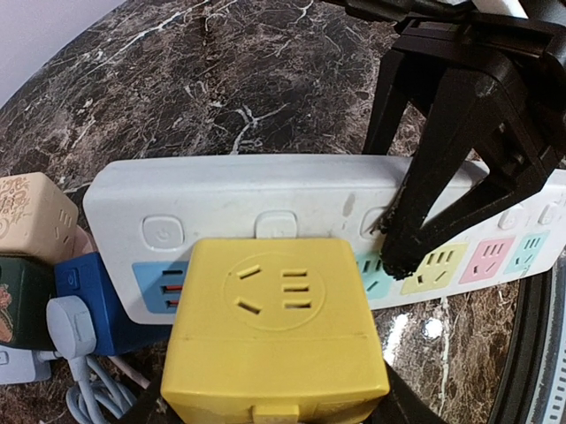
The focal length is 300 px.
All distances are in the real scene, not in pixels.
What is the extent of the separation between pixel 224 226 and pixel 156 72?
313mm

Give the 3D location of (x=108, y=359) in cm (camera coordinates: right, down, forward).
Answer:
(-13.2, 11.6, 19.6)

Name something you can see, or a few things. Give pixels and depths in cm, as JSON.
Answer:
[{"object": "yellow cube", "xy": [275, 328], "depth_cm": 7.7}, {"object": "blue adapter", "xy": [84, 283], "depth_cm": 14.9}, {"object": "beige cube", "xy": [35, 216], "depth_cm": 15.3}]

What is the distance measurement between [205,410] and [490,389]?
0.277 meters

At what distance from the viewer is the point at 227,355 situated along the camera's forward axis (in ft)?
0.230

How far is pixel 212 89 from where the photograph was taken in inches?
12.53

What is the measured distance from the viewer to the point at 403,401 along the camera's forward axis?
62 millimetres

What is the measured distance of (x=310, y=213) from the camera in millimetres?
107

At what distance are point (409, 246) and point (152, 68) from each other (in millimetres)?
362

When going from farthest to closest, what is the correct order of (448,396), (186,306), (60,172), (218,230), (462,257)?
(60,172)
(462,257)
(218,230)
(186,306)
(448,396)

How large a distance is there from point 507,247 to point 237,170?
0.153 meters

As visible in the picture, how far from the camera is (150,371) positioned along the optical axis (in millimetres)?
81

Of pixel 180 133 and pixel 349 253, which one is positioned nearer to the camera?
pixel 349 253

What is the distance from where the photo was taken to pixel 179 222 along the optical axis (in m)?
0.104

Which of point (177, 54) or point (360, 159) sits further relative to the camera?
point (177, 54)

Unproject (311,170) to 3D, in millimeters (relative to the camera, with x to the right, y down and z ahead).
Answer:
(13, -16, 108)

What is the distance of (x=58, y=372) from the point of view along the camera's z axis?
185 mm

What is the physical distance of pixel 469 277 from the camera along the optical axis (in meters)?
0.144
